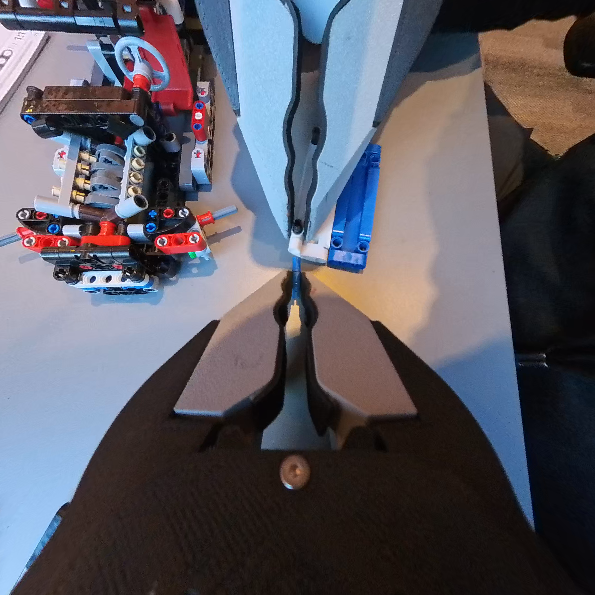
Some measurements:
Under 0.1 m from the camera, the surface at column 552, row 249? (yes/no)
No.
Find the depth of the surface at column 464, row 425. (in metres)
0.062
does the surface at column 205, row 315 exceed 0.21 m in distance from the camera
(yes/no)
No.
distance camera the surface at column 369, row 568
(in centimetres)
3.9
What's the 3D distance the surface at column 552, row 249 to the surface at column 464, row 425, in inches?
6.8
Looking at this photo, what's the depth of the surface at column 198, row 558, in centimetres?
4.0
